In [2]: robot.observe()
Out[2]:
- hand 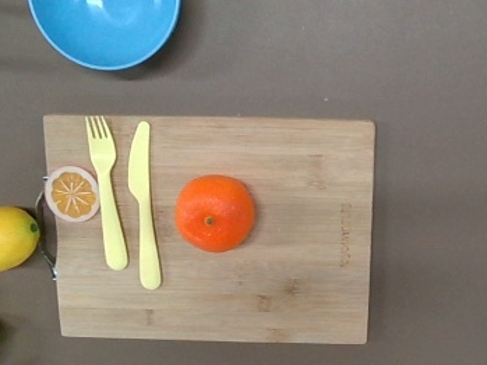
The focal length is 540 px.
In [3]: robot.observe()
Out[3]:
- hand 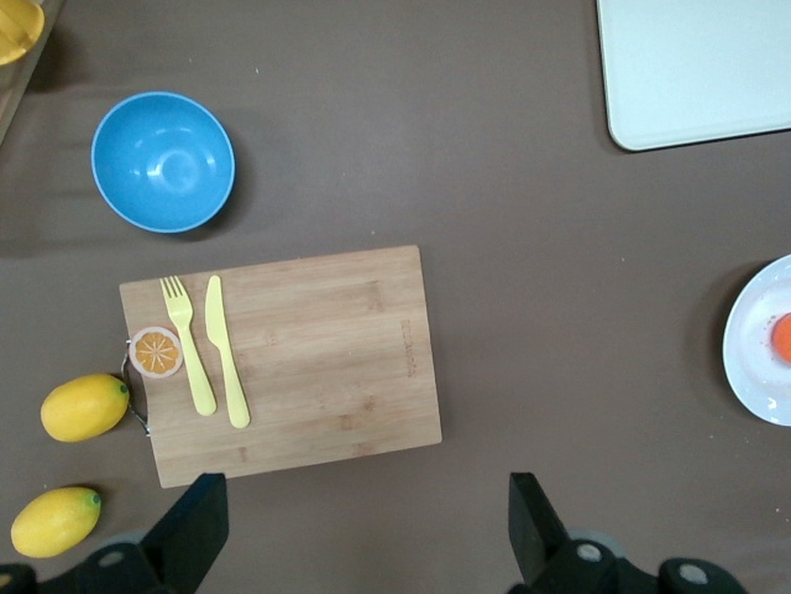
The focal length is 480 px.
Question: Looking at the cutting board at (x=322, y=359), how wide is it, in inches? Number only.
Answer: 12.8

